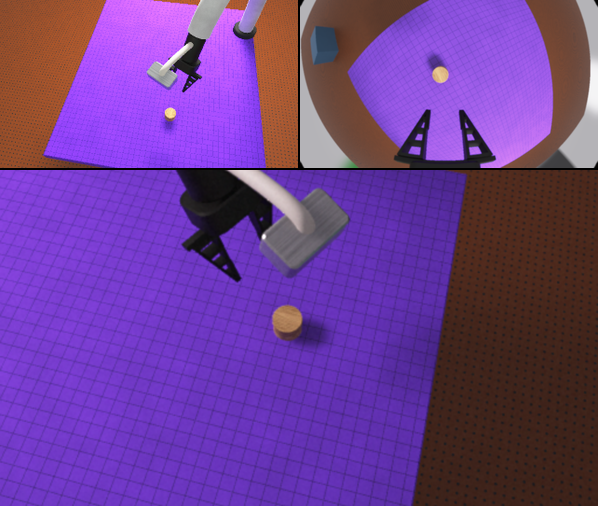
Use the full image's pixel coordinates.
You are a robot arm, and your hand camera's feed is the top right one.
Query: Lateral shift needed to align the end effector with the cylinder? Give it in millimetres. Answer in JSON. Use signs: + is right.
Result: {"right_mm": -11}
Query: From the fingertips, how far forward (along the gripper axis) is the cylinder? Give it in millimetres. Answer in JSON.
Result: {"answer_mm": 104}
